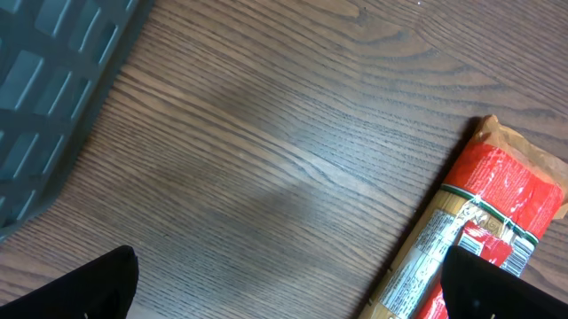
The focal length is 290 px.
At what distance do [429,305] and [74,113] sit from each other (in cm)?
26.0

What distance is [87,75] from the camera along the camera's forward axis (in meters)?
0.163

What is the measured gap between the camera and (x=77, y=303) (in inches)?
2.69

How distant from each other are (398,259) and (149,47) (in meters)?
0.248

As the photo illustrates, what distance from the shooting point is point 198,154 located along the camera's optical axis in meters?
0.219

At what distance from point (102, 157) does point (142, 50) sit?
86 mm

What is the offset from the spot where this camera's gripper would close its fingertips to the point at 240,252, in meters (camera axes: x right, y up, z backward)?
(-0.033, -0.038, -0.126)

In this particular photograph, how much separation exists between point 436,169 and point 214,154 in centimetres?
17.7

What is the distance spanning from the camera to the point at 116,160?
0.215 meters

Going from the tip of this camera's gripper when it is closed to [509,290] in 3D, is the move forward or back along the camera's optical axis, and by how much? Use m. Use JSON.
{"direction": "back", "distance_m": 0.031}

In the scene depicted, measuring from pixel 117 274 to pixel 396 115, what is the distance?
0.699 feet

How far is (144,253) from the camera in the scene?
216 mm

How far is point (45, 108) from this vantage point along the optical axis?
5.63 inches

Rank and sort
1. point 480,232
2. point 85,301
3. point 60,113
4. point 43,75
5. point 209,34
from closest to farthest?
point 85,301 < point 43,75 < point 60,113 < point 480,232 < point 209,34

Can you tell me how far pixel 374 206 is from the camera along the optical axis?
0.229 metres

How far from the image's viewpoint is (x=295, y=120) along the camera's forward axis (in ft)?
0.736

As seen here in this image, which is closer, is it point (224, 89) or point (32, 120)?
point (32, 120)

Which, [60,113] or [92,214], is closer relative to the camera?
[60,113]

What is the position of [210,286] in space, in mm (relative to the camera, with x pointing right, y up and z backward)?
(-57, -97, -220)

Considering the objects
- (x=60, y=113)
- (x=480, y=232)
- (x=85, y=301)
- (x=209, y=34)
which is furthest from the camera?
(x=209, y=34)

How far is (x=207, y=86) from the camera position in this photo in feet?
0.719

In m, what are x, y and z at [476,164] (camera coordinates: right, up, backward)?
(0.138, -0.003, -0.206)

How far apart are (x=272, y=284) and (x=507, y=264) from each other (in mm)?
170

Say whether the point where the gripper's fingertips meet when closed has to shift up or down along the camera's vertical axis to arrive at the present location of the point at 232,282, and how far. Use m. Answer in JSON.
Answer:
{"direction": "down", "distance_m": 0.060}

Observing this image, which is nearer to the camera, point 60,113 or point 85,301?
point 85,301

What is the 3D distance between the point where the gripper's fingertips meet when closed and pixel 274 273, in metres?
0.139

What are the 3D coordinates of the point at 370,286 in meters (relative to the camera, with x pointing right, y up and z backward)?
(0.068, -0.101, -0.229)
